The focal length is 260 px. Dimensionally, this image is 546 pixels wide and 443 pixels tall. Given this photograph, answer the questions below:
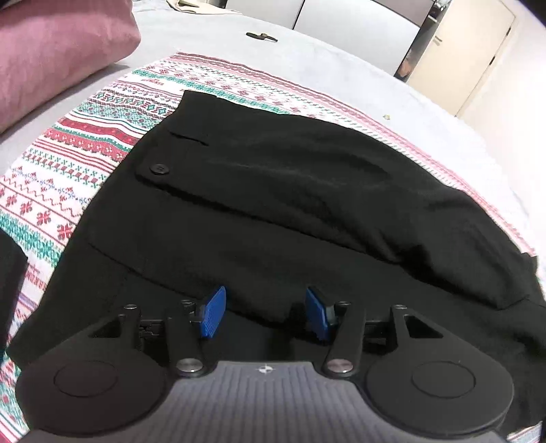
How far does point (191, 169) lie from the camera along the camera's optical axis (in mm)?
210

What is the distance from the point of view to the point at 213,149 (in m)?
0.235

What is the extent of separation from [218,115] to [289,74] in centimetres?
32.1

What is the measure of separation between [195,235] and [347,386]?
149 millimetres

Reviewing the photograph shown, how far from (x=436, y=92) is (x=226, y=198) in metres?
2.600

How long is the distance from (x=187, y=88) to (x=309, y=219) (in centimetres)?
28.3

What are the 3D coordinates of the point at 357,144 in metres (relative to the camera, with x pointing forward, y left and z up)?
(0.317, -0.123, 0.118)

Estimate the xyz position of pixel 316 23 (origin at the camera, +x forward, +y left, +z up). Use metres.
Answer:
(1.429, -0.375, 1.602)

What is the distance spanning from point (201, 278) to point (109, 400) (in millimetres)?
122

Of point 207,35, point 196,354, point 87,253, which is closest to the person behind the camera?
point 196,354

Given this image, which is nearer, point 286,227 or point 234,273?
point 234,273

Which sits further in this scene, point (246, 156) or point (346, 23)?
point (346, 23)

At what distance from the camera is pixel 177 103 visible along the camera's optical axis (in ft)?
0.973

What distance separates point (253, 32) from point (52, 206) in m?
0.890

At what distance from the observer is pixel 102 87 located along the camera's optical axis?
0.898 ft

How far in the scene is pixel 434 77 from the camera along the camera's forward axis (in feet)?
5.392

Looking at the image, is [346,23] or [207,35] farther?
[346,23]

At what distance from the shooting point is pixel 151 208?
0.181 meters

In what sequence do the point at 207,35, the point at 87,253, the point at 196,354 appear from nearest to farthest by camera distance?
the point at 196,354 → the point at 87,253 → the point at 207,35

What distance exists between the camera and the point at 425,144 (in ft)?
1.717

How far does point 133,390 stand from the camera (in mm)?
45

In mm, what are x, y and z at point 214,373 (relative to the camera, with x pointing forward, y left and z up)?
(57, 14, -37)

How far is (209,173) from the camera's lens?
211 millimetres
